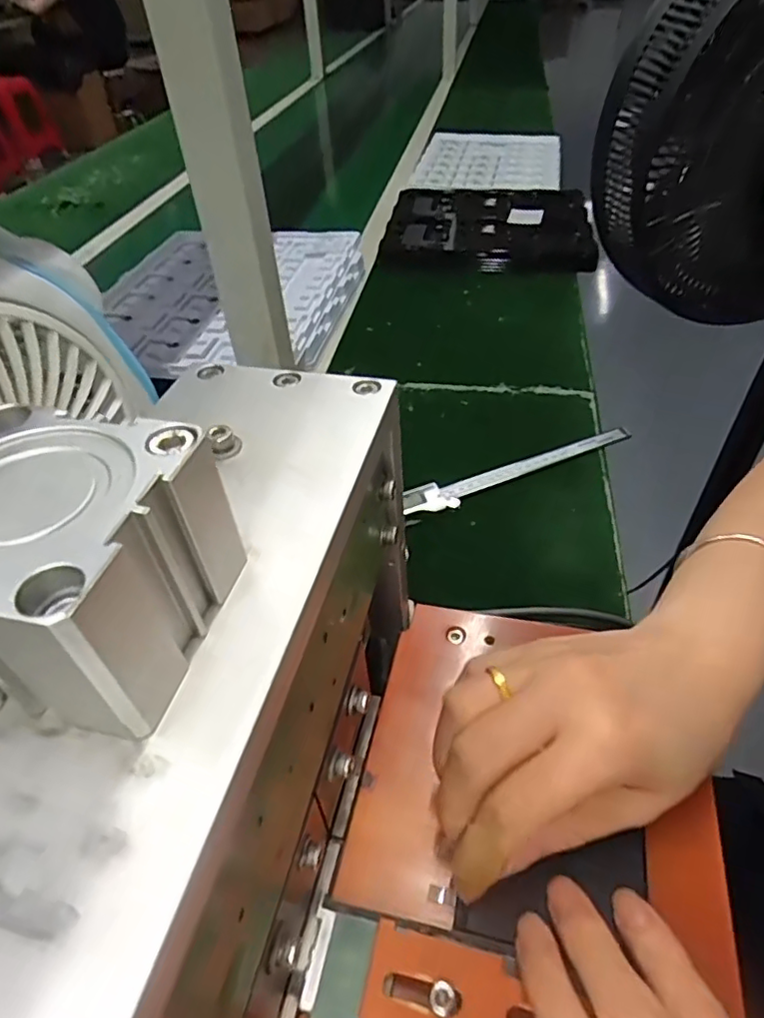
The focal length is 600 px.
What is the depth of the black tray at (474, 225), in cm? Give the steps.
Edge pixels: (379, 244), (598, 247)
Actual size ≈ 34.9 cm
Size in pixels = √((598 - 379)² + (247 - 244)²) = 219 px
Distance = focal length · actual size / size in pixels = 600 · 34.9 / 219 = 95.6 cm
